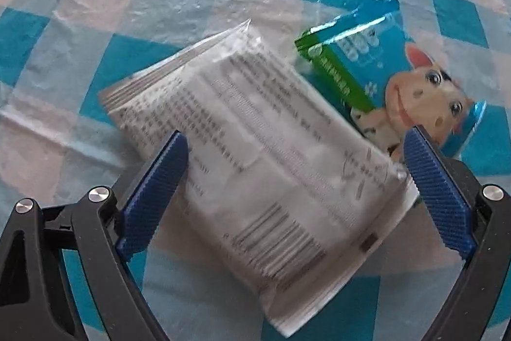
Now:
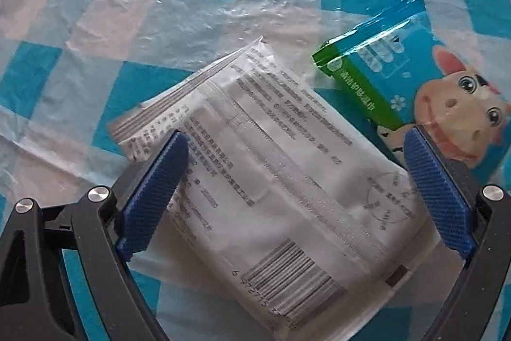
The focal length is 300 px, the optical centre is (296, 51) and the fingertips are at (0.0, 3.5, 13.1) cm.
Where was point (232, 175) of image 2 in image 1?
[223, 143]
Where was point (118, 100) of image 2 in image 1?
[107, 70]
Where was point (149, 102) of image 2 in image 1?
[140, 73]
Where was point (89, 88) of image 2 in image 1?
[78, 58]
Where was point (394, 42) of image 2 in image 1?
[370, 36]
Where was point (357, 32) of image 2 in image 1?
[336, 24]
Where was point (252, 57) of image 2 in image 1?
[241, 37]
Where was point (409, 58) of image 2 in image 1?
[383, 51]
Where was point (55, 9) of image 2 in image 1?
out of view
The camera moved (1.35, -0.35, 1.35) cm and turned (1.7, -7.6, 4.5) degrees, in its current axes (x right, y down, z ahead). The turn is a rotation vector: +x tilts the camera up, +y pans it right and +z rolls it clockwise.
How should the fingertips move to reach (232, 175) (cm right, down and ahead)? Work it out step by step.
Match in image 1: (223, 143)
Lens distortion: large, but it has little effect on this depth
With the camera's turn undone = (223, 143) rotated by (-1.7, 7.6, -4.5) degrees = (271, 155)
Disparity in x = 271 - 232 = 39 px
Pixels from centre = 271 - 296 = -25 px
Depth = (focal length · move right - pixels from centre · move ahead) / disparity = (300 · 1.35 - (-25) · 1.35) / 39 = (405 - (-33.75)) / 39 = 438.75 / 39 = 11.2 cm
Right of the camera ≈ -2.6 cm
Down from the camera ≈ 5.1 cm
Offset = (right, down, depth) - fingertips = (-2.6, 5.1, 11.2) - (0.0, 3.5, 13.1) = (-2.6, 1.6, -1.9) cm
Is that point where the fingertips would close? maybe
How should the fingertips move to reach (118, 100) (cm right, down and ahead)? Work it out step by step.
Match in image 1: (107, 70)
Lens distortion: large, but it has little effect on this depth
With the camera's turn undone = (107, 70) rotated by (-1.7, 7.6, -4.5) degrees = (160, 90)
Disparity in x = 160 - 118 = 42 px
Pixels from centre = 160 - 296 = -136 px
Depth = (focal length · move right - pixels from centre · move ahead) / disparity = (300 · 1.35 - (-136) · 1.35) / 42 = (405 - (-183.6)) / 42 = 588.6 / 42 = 14.0 cm
Right of the camera ≈ -9.6 cm
Down from the camera ≈ 2.6 cm
Offset = (right, down, depth) - fingertips = (-9.6, 2.6, 14.0) - (0.0, 3.5, 13.1) = (-9.6, -0.9, 0.9) cm
Is that point where the fingertips would close? no
